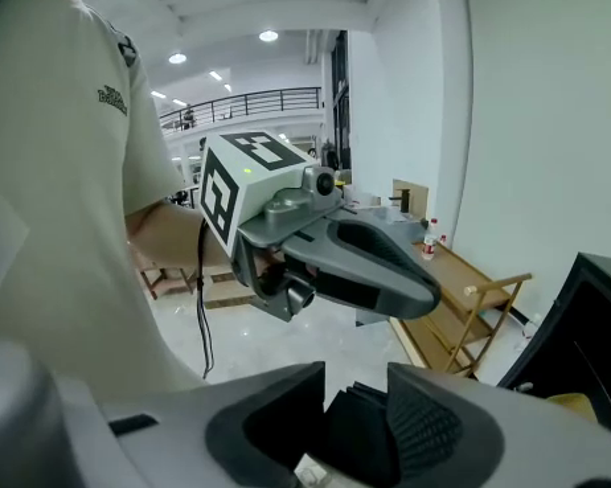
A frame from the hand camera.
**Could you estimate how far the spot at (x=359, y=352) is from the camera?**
4.0 feet

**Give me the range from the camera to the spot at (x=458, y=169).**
3.2 feet

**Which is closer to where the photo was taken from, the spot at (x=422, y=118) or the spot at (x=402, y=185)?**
the spot at (x=422, y=118)

